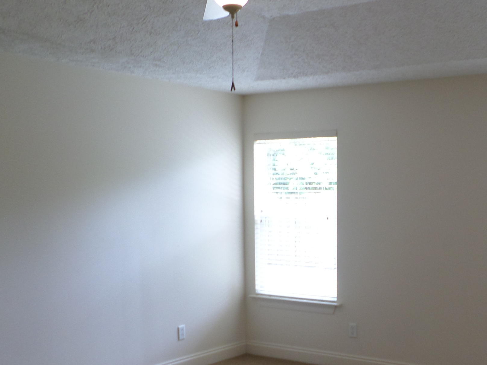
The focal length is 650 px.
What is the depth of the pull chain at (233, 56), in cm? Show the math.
Edges: (234, 12), (232, 92)
Actual size ~ 32.6 cm
Size in the image = sqrt((234 - 232)**2 + (92 - 12)**2) = 80 px
Distance from the camera = focal length * actual size / size in the image = 650 * 32.6 / 80 = 264.9 cm
